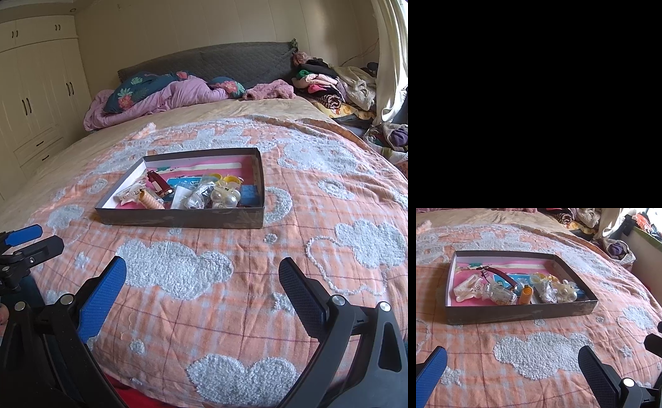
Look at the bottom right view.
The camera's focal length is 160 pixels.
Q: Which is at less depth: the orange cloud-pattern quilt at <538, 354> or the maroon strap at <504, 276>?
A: the orange cloud-pattern quilt
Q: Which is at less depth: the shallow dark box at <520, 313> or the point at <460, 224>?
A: the shallow dark box at <520, 313>
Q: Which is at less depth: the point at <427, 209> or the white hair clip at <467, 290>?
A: the white hair clip at <467, 290>
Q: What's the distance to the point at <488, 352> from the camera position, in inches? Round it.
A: ~9 inches
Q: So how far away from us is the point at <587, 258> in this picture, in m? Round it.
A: ~0.65 meters
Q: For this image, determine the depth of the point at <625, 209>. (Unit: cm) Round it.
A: ~142 centimeters
